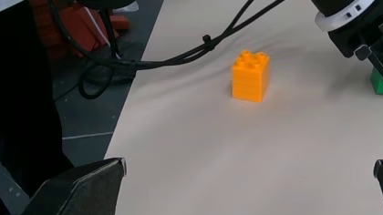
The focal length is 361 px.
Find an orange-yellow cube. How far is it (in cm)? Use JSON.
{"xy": [252, 77], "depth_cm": 33.6}
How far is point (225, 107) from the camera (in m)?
0.350
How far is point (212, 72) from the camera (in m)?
0.395
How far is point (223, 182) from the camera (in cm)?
27.5
